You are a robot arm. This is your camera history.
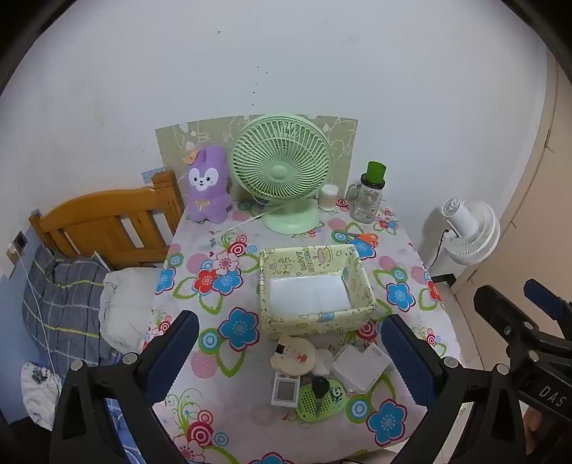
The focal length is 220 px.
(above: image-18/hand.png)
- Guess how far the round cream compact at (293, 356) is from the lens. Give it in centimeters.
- I'd say 35.1 cm.
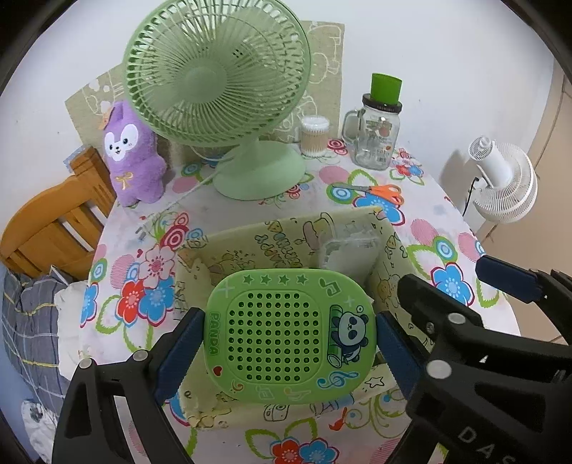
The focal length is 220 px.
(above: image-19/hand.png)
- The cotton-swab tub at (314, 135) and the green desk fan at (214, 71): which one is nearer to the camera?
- The green desk fan is nearer the lens.
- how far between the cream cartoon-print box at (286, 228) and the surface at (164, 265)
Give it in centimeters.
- Straight line: 20.8 cm.
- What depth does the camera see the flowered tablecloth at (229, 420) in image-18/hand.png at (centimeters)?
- Looks like 28.8 cm.
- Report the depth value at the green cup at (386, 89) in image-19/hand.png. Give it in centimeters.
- That's 25.8 cm.
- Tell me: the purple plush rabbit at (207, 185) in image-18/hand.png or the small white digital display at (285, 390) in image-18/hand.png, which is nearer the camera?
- It looks like the small white digital display is nearer.
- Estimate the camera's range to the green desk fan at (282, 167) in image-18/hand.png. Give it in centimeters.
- Roughly 41.4 cm.
